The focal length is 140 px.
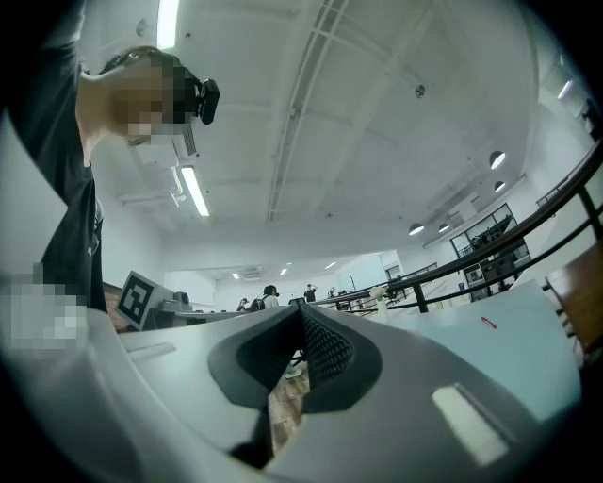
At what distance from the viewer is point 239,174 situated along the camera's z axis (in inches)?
104.88

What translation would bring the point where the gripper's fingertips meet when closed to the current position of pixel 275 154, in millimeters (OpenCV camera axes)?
(-449, -1530, 2215)

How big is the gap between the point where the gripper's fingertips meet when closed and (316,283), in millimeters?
6424

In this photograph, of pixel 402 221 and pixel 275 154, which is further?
pixel 402 221

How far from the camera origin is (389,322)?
2.969 ft

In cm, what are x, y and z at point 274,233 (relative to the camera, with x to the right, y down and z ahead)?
(-77.3, -9.7, 411.4)

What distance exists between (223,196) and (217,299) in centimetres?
461.3

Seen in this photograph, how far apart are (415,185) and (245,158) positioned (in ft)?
16.967

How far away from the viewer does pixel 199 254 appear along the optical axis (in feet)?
10.788

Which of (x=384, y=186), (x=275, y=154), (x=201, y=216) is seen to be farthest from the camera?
(x=384, y=186)

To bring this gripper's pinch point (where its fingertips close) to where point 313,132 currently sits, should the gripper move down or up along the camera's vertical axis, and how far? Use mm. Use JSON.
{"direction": "up", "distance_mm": 1981}

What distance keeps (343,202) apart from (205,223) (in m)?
4.065

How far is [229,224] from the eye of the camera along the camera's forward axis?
151.68 inches

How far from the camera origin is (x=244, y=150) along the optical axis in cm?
223.9

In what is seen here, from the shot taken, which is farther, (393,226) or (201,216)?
(393,226)

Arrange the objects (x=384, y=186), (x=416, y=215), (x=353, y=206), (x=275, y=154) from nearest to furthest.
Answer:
(x=275, y=154)
(x=384, y=186)
(x=353, y=206)
(x=416, y=215)

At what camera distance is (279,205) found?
12.948ft

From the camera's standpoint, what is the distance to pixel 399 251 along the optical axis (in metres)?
5.271

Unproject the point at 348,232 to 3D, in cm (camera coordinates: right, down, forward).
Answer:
(162.1, -14.7, 476.1)

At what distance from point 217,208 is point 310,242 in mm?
2787

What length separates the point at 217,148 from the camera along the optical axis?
204.2 cm

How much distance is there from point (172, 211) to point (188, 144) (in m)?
2.418

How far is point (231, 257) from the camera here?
352.3cm

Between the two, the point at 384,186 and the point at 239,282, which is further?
the point at 239,282

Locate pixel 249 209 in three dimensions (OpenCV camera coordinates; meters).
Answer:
(-1.400, -0.727, 3.683)

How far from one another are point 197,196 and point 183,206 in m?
1.247

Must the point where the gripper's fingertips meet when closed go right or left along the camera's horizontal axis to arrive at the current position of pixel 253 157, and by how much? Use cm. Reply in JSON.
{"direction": "left", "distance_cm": 88.2}
